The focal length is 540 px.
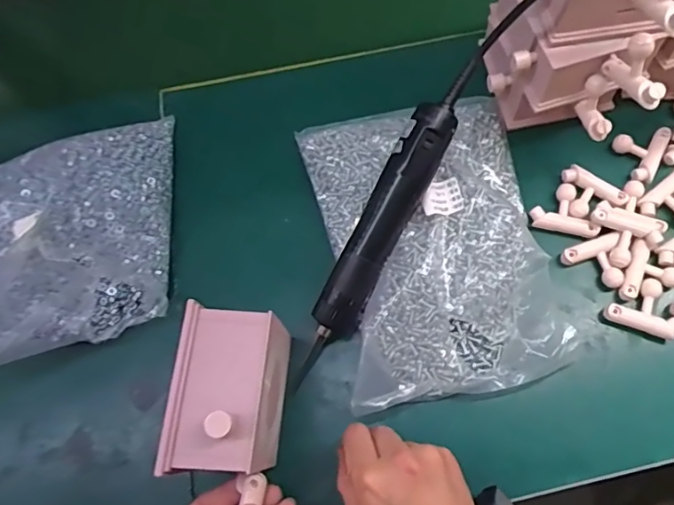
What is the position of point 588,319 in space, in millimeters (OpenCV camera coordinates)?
(215, 58, 438)

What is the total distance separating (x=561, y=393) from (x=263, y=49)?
2.902ft

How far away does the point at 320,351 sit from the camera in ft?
1.509

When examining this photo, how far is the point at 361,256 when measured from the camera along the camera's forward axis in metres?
0.431

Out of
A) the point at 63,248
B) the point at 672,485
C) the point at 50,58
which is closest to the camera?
the point at 63,248

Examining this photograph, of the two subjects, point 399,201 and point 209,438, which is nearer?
point 209,438

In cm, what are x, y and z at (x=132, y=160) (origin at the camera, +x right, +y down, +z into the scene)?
(-17.7, -8.1, 49.7)

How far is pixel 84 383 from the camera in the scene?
18.54 inches

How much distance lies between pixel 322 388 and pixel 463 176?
0.219 meters

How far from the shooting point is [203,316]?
371mm

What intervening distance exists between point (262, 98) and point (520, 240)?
1.021 ft

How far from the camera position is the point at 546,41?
39.7 cm

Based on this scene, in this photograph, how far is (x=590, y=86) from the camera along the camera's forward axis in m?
0.417

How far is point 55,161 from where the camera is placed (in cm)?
49.4

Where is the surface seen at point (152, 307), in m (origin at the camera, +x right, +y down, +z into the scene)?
(-0.149, 0.045, 0.462)

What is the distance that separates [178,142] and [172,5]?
1.497 feet

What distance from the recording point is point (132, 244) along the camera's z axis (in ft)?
1.559

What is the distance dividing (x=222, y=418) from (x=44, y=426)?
212 millimetres

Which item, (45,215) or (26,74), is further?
(26,74)

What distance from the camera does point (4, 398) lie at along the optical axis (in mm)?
454

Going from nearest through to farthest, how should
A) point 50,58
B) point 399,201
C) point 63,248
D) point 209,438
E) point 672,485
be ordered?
point 209,438
point 399,201
point 63,248
point 50,58
point 672,485

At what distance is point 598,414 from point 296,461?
0.247 metres

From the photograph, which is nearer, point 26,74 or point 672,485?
point 26,74
